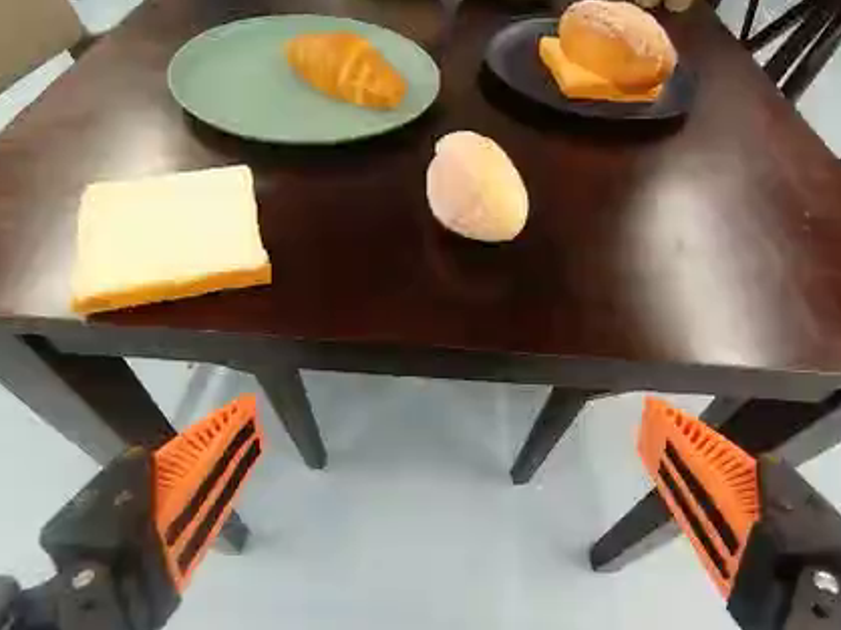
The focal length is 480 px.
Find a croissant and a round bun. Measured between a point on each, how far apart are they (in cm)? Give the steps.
Croissant: at (337, 63), depth ≈ 44.3 cm
Round bun: at (614, 39), depth ≈ 47.1 cm
Offset in the image plane ≈ 27.1 cm
Depth offset = 47.1 − 44.3 = 2.8 cm
Straight-line distance = √(offset in the image plane² + depth offset²) = √(27.1² + 2.8²) = 27.2 cm
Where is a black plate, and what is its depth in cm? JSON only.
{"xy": [516, 63], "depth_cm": 53.9}
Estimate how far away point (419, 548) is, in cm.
86.3
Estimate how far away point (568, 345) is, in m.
0.308
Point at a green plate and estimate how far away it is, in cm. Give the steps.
Location: (234, 79)
Opposite edges: (167, 79), (439, 79)
Size in pixels = 439 − 167 = 272 px
Physical size ≈ 25.1 cm
Depth = focal length × physical size / size in pixels = 480 × 25.1 / 272 = 44.3 cm
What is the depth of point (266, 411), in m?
0.999
